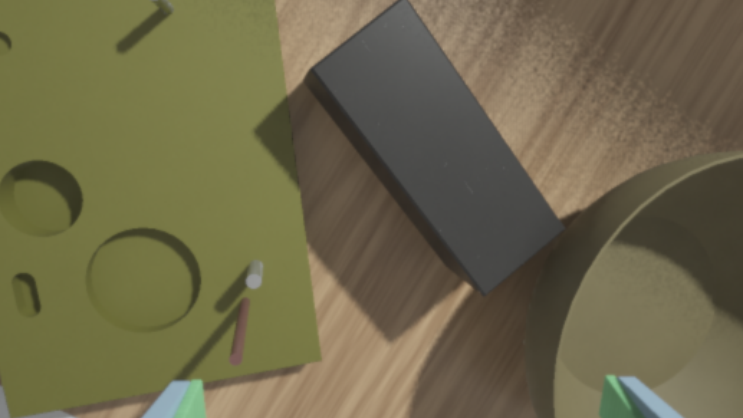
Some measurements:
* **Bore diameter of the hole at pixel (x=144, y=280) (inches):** 2.1 in
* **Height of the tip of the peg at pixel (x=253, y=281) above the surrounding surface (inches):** 1.0 in
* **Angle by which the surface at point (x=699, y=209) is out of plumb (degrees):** 52 deg
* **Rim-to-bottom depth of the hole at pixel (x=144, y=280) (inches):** 0.3 in
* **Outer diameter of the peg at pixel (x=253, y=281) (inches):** 0.3 in
